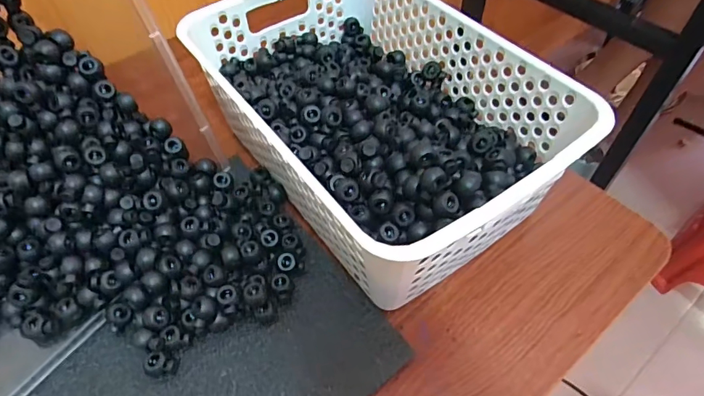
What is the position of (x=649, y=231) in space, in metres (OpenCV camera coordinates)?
(0.253, 0.028, 0.383)

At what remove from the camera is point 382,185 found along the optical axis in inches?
12.56

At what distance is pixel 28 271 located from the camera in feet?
1.078

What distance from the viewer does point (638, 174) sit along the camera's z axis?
1.220 m

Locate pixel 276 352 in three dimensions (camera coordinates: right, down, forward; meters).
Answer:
(-0.054, 0.110, 0.318)

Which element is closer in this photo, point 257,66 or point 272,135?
point 272,135

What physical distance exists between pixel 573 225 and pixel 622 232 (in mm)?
40

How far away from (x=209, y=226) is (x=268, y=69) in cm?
16.7

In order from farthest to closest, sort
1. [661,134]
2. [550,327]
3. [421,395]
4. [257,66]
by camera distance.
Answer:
[661,134], [257,66], [550,327], [421,395]

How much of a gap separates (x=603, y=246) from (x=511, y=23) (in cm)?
140.6

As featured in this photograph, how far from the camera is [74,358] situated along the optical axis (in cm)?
32.0

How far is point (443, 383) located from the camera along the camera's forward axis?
0.312 m

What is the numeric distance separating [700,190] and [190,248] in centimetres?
128.4

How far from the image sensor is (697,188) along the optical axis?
3.764 ft

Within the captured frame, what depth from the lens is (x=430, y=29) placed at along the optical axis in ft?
1.365

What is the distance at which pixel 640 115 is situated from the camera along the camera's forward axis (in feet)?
2.184

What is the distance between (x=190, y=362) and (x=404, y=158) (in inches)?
8.37

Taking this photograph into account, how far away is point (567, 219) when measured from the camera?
0.390 meters

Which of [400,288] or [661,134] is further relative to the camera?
[661,134]

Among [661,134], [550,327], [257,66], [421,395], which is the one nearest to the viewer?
[421,395]

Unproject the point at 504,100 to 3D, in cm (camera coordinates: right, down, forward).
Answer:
(12.9, -8.1, 38.3)

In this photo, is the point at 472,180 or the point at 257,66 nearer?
the point at 472,180

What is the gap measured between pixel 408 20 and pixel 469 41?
7.7 centimetres
